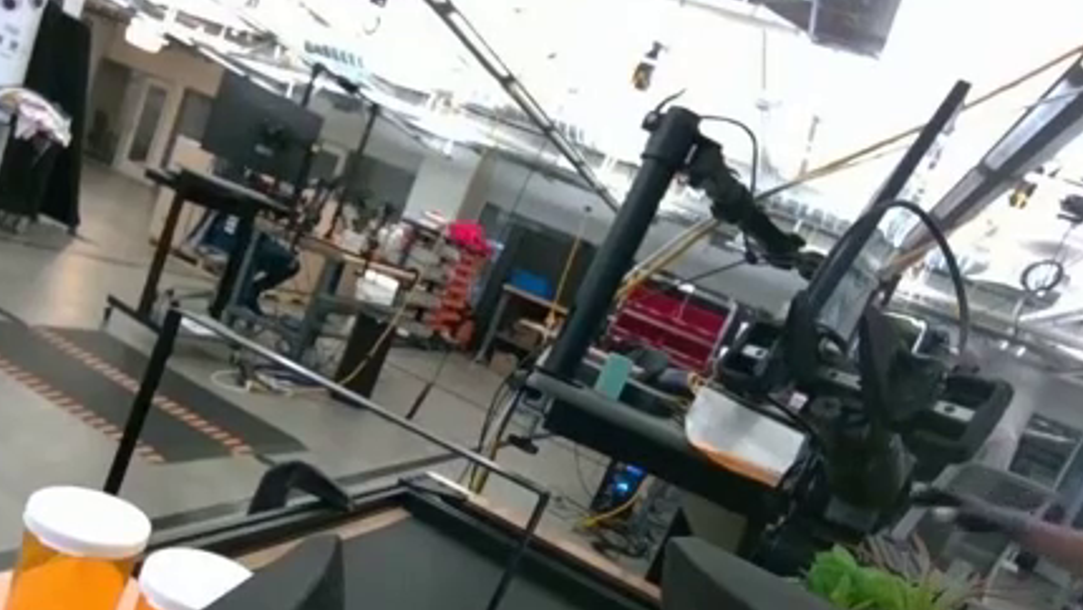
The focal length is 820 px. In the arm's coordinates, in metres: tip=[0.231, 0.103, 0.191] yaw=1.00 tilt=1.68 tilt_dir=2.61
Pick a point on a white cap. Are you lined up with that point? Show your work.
White cap: at (86, 523)
Where the gripper would land if lowered vertically: below the image
Gap right in the image ~ -0.120 m
Gap up in the image ~ 0.224 m
Image right, in the arm's axes = (cos(yaw), sin(yaw)) = (cos(1.00), sin(1.00)) = (0.540, 0.841)
Image up, in the arm's axes = (-sin(yaw), cos(yaw)) = (-0.841, 0.540)
Move = gap right * image right + gap up * image up = -0.120 * (0.540, 0.841) + 0.224 * (-0.841, 0.540) = (-0.253, 0.020) m
New position = tip + move = (0.231, 0.103) + (-0.253, 0.020) = (-0.022, 0.123) m
Length of the move = sqrt((-0.253)**2 + 0.020**2) = 0.254 m
Lined up (within 0.02 m)? 0.254 >= 0.02, so no
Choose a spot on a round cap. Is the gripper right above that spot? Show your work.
Round cap: at (187, 575)
Where the gripper would land if lowered vertically: below the image
Gap right in the image ~ -0.071 m
Gap up in the image ~ 0.214 m
Image right, in the arm's axes = (cos(yaw), sin(yaw)) = (cos(1.00), sin(1.00)) = (0.540, 0.841)
Image up, in the arm's axes = (-sin(yaw), cos(yaw)) = (-0.841, 0.540)
Move = gap right * image right + gap up * image up = -0.071 * (0.540, 0.841) + 0.214 * (-0.841, 0.540) = (-0.218, 0.056) m
New position = tip + move = (0.231, 0.103) + (-0.218, 0.056) = (0.013, 0.159) m
Length of the move = sqrt((-0.218)**2 + 0.056**2) = 0.225 m
Lined up (within 0.02 m)? 0.225 >= 0.02, so no
